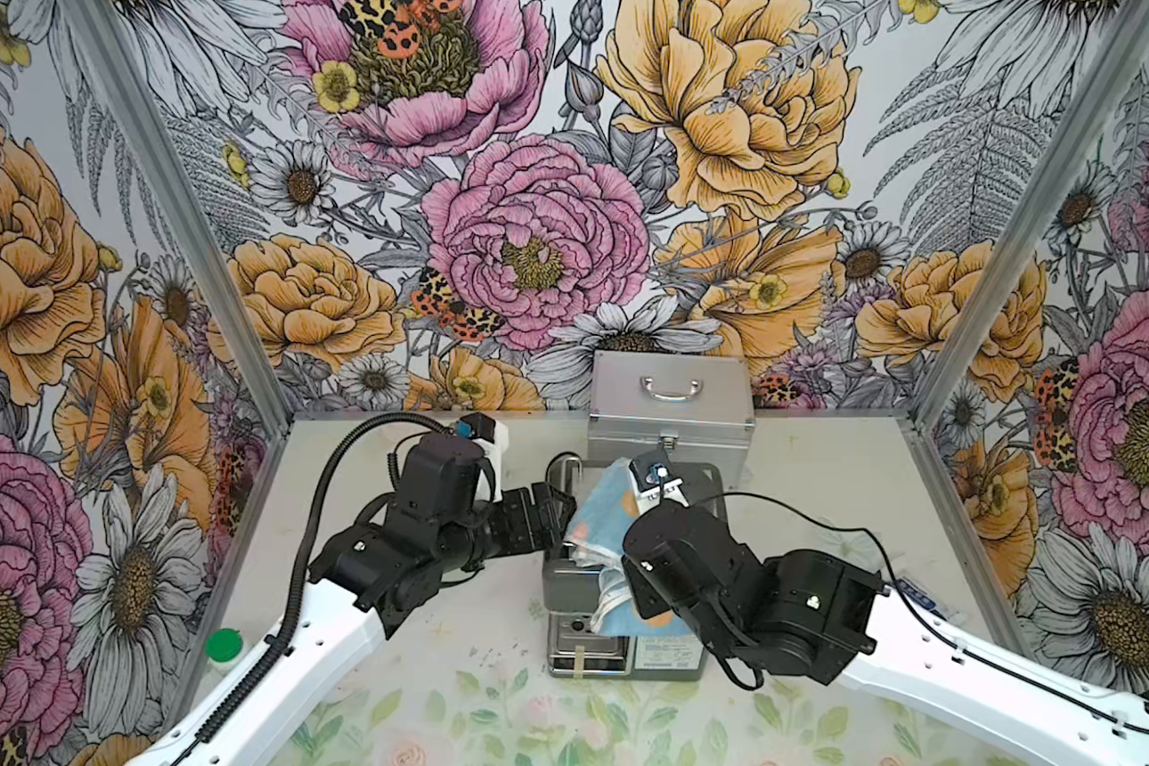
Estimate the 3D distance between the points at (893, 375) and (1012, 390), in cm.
21.3
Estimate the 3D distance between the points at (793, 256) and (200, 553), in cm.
100.5
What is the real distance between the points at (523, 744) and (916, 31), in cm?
99.9
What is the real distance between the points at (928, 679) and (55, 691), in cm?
85.5
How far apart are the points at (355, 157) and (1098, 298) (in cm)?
99.1
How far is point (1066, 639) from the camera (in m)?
0.927
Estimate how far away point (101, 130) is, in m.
0.808
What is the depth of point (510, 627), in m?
0.968
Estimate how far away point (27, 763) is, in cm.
69.9
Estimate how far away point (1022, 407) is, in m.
1.013
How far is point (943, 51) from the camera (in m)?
0.823
